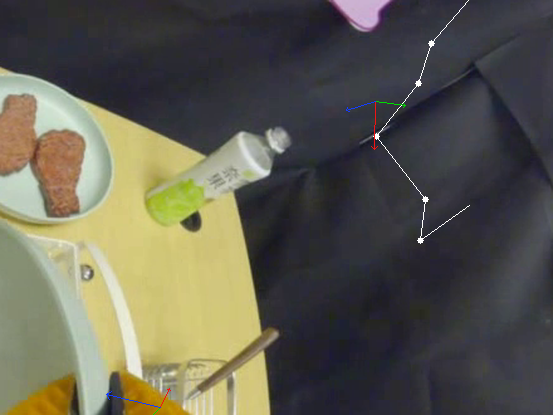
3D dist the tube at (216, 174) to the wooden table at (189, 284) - 7 inches
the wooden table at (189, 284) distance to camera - 21 inches
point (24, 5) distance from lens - 16 inches
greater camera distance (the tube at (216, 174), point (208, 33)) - Point (208, 33)
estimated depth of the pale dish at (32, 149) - 15 inches
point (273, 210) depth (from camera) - 44 inches
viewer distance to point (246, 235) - 45 inches
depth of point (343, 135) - 39 inches
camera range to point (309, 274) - 40 inches
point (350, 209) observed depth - 40 inches
